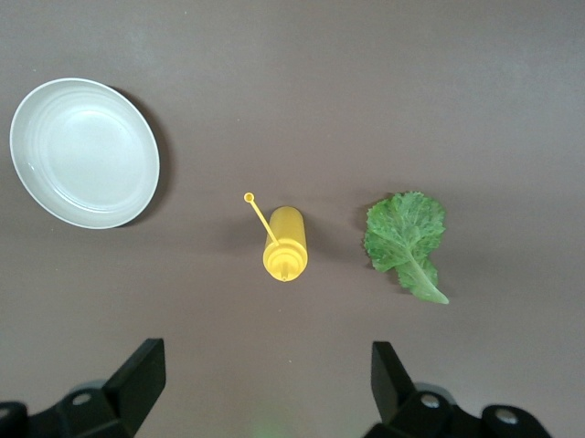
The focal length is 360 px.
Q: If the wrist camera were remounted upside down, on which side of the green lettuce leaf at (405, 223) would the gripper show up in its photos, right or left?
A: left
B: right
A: B: right
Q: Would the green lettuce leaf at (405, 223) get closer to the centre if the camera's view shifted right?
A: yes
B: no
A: A: yes
